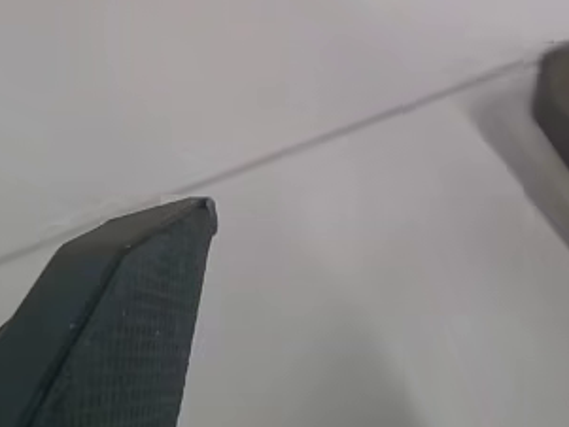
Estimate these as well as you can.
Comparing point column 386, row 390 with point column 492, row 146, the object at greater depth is point column 492, row 146.
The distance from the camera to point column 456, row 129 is 0.21 metres.
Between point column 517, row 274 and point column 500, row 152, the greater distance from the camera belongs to point column 500, row 152.
